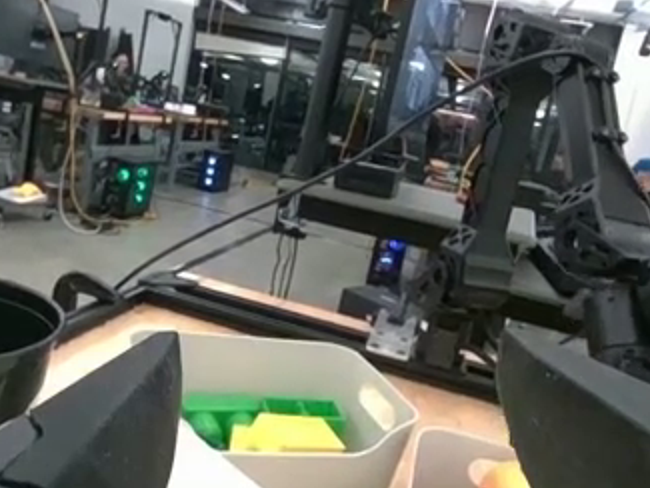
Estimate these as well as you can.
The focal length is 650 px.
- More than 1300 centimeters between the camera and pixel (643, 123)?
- No
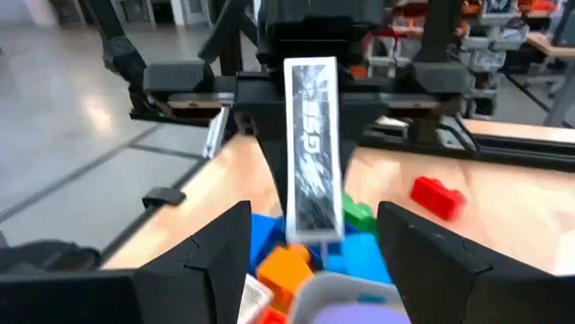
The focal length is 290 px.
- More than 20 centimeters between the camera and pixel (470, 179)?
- Yes
